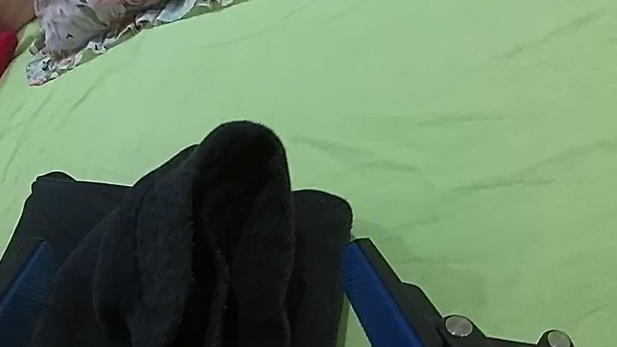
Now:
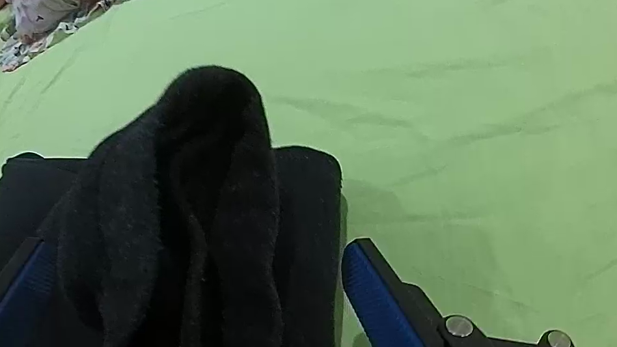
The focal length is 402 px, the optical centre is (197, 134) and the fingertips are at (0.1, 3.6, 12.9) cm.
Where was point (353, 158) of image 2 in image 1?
[363, 200]
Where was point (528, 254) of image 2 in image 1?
[516, 298]
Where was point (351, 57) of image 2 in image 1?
[368, 102]
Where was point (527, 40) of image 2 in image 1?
[535, 94]
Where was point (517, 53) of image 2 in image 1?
[525, 106]
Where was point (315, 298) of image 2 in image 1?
[320, 328]
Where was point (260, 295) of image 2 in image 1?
[273, 323]
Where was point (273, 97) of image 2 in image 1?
[293, 136]
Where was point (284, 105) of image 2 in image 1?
[303, 144]
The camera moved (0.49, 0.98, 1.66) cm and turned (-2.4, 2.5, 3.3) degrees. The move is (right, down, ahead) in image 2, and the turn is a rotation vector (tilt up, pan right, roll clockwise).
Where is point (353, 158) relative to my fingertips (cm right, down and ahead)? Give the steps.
Match in image 1: (363, 200)
Lens distortion: too large to triangulate
Depth by eye ≈ 18.8 cm
Right of the camera ≈ 7.7 cm
Down from the camera ≈ 1.2 cm
Offset = (right, down, depth) - fingertips = (7.7, 1.2, 18.8) - (0.1, 3.6, 12.9) = (7.6, -2.4, 5.9) cm
Between the fingers? no
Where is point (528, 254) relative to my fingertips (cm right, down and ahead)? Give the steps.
Match in image 1: (516, 298)
Lens distortion: too large to triangulate
Depth by eye ≈ 11.0 cm
Right of the camera ≈ 12.7 cm
Down from the camera ≈ 4.6 cm
Offset = (right, down, depth) - fingertips = (12.7, 4.6, 11.0) - (0.1, 3.6, 12.9) = (12.6, 1.0, -1.9) cm
Between the fingers? no
